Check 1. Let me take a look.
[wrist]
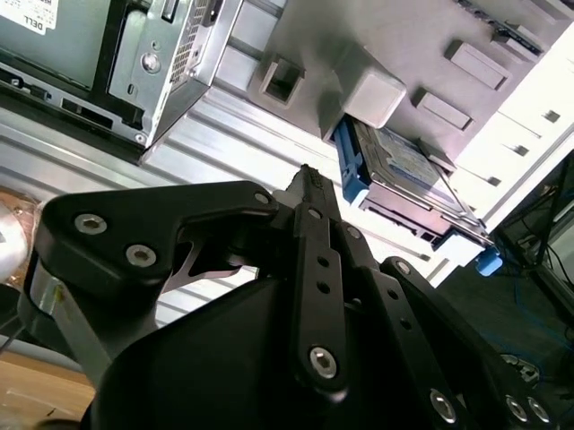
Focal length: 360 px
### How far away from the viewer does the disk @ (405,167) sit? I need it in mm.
267 mm

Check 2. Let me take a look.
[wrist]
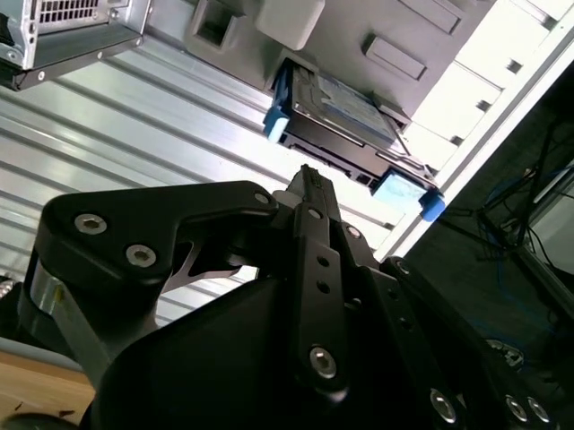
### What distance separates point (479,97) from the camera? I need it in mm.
334 mm

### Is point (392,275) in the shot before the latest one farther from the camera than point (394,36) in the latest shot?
no

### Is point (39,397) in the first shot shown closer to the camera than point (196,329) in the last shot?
no

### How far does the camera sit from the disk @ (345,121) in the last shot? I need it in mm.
217 mm

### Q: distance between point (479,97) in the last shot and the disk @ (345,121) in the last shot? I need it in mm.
196 mm

